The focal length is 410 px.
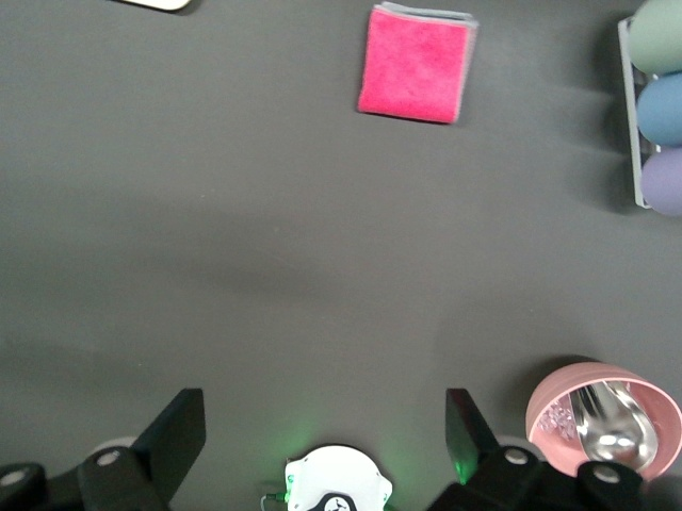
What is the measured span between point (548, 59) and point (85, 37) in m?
0.572

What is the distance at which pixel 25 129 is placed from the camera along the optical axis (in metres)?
0.563

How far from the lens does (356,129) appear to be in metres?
0.527

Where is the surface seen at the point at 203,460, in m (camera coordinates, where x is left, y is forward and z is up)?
(0.253, 0.734, -0.365)

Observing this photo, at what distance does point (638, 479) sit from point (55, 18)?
0.696 m

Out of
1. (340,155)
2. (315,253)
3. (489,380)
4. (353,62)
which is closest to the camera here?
(353,62)

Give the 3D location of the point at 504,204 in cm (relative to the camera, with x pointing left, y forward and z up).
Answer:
(-21.2, 54.3, 6.9)

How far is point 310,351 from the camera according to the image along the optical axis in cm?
64.1

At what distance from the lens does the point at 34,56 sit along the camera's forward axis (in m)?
0.532

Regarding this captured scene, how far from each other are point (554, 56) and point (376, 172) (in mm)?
249

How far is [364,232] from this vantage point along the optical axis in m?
0.571

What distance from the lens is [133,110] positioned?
0.543m

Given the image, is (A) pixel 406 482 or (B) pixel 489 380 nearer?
(B) pixel 489 380

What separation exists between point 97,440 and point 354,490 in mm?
475

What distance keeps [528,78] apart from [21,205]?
716 mm

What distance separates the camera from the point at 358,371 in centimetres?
64.6

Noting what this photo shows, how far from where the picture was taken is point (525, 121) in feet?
1.665

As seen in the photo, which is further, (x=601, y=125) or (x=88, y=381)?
(x=88, y=381)

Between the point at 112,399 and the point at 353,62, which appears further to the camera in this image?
the point at 112,399

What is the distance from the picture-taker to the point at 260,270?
603 millimetres

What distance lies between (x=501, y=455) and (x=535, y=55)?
0.511m

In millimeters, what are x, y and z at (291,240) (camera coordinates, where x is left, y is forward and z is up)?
(75, 583, 24)

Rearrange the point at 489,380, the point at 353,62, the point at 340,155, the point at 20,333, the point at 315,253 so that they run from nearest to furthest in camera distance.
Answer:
the point at 353,62
the point at 340,155
the point at 315,253
the point at 489,380
the point at 20,333
